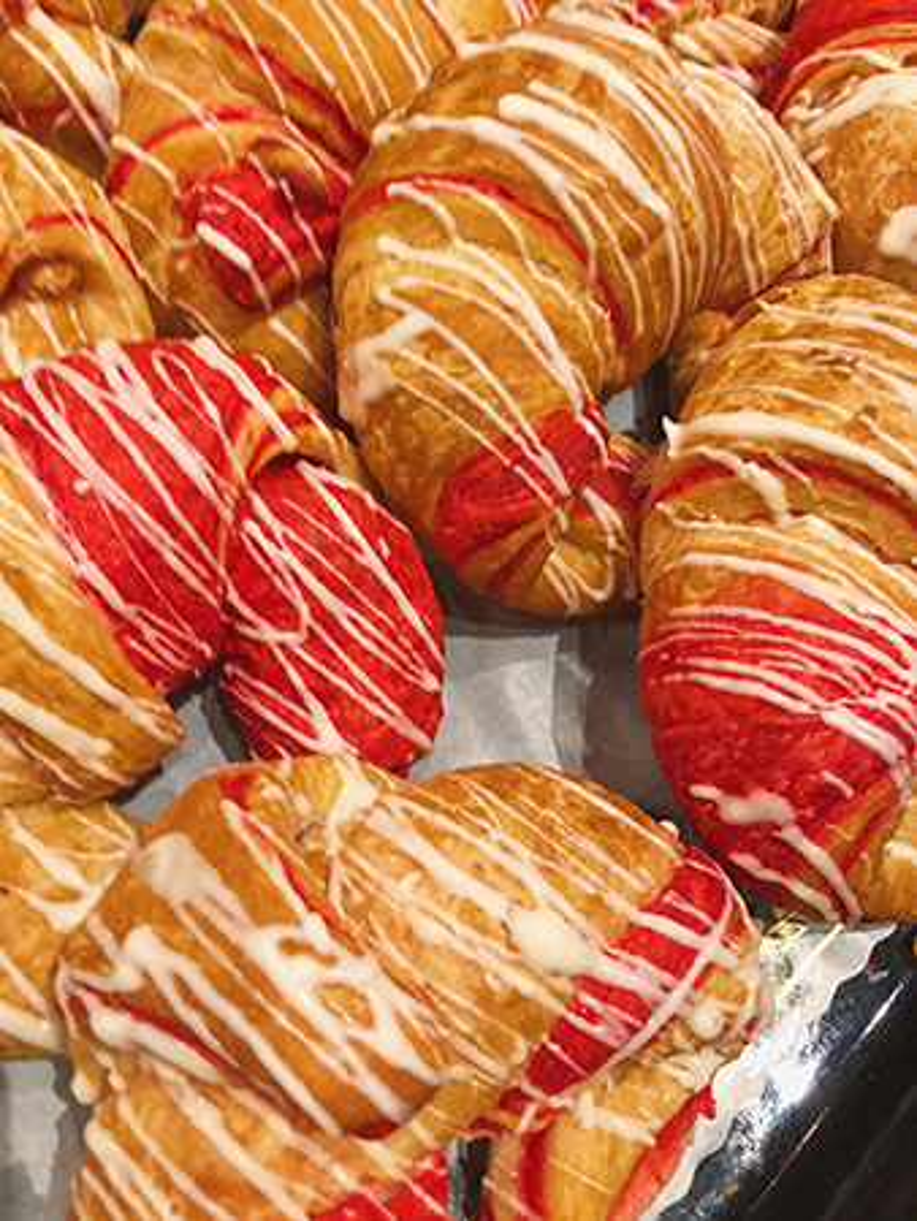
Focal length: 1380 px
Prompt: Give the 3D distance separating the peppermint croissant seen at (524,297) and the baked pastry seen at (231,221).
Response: I'd say 6.3 centimeters.

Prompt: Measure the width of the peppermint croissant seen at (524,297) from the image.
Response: Best guess: 7.3 centimeters.

